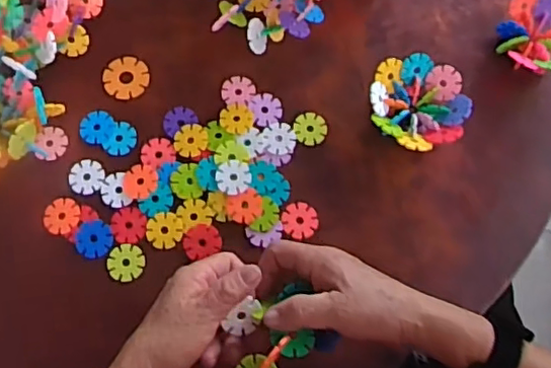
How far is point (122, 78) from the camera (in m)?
0.600
